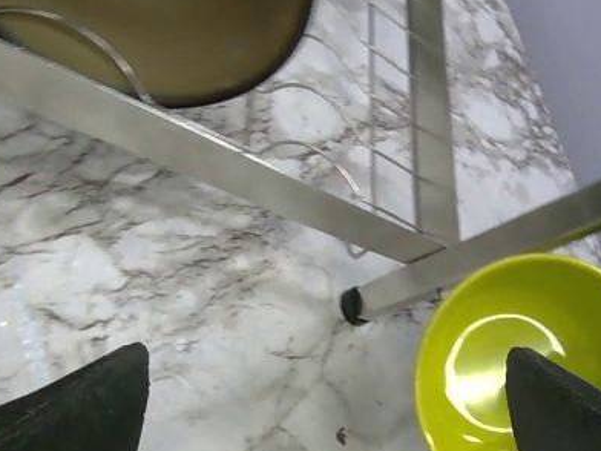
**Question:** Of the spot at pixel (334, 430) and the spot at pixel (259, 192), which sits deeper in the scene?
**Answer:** Of the spot at pixel (334, 430) and the spot at pixel (259, 192), the more remote from the camera is the spot at pixel (334, 430).

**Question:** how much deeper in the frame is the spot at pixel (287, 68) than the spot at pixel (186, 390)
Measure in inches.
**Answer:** The depth gap between the spot at pixel (186, 390) and the farther spot at pixel (287, 68) is 5.0in.

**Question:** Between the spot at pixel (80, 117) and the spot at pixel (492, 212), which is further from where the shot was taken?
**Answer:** Comparing the spot at pixel (80, 117) and the spot at pixel (492, 212), the more distant object is the spot at pixel (492, 212).

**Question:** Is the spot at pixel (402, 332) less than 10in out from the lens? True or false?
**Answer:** False

